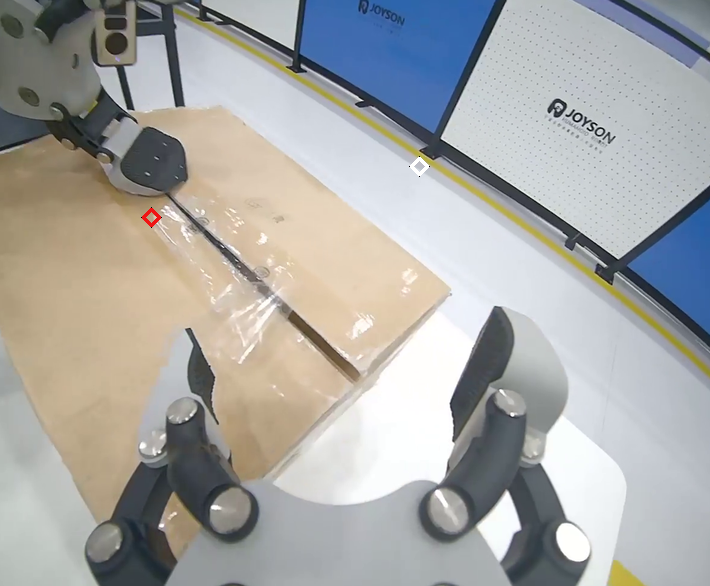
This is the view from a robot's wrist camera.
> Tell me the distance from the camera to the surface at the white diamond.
2053 mm
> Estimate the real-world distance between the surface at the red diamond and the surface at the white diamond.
2115 mm
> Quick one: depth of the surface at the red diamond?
195 mm
